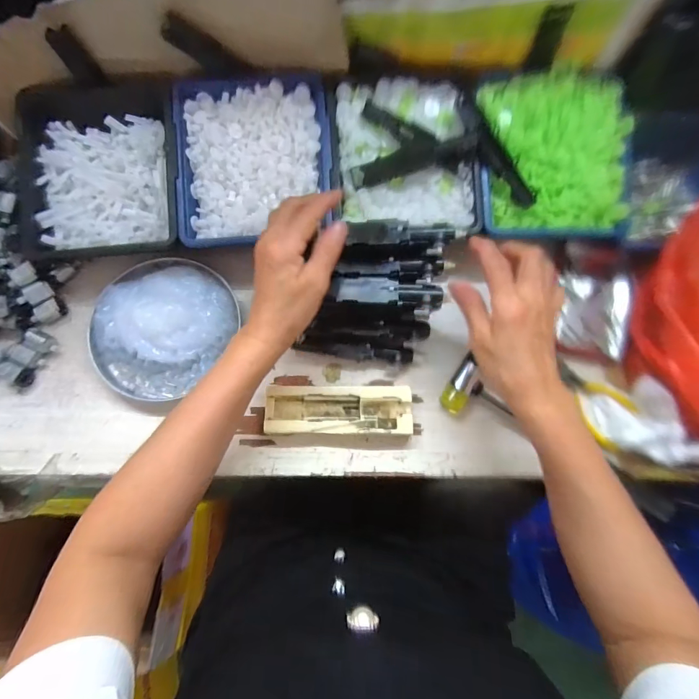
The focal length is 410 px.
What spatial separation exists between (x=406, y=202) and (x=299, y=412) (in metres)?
0.231

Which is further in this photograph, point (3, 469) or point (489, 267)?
point (3, 469)

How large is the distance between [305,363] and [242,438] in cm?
9.7

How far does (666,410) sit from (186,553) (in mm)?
691

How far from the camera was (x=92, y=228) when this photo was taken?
40.2cm

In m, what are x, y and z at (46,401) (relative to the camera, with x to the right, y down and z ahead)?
(-0.300, 0.052, 0.396)

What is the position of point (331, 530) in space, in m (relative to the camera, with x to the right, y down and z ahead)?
(-0.020, 0.199, 0.438)

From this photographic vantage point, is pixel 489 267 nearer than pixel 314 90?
Yes

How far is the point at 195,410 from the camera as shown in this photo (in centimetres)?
29.9

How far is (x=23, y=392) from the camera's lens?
396 mm

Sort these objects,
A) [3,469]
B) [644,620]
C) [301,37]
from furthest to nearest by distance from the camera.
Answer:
[301,37]
[3,469]
[644,620]

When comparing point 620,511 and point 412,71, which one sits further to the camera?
point 412,71

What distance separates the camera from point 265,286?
0.309 metres

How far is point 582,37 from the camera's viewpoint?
0.396m

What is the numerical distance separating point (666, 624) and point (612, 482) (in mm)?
93

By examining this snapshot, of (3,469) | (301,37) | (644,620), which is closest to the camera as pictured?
(644,620)

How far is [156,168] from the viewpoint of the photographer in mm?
412

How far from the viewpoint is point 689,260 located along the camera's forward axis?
0.378m

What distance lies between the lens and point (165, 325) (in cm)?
38.7

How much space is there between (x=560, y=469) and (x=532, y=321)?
0.113 metres

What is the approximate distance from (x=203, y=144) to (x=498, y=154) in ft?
0.938

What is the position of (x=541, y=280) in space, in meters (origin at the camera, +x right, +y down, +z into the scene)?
(0.148, -0.052, 0.323)

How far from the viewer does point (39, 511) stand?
41.6cm
